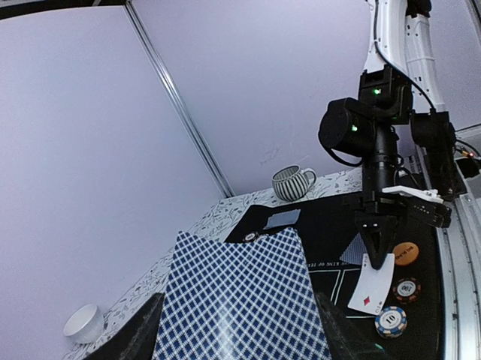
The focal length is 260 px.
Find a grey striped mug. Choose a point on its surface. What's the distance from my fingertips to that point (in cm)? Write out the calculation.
Where the fingertips would meet: pixel (239, 306), depth ≈ 9.4 cm
Grey striped mug: pixel (291, 183), depth ≈ 68.9 cm
Forward = object depth - fingertip depth = 68.9 - 9.4 = 59.5 cm
Right of the fingertips ≈ 14.4 cm
Down from the fingertips ≈ -3.4 cm
Total distance = √(forward² + right² + down²) = √(59.5² + 14.4² + (-3.4)²) = 61.3 cm
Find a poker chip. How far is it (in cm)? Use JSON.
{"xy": [391, 320], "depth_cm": 23.6}
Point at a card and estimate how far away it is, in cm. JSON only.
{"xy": [373, 286], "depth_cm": 29.8}
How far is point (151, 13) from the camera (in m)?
0.836
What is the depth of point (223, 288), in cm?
9.4
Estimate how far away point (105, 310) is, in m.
0.588
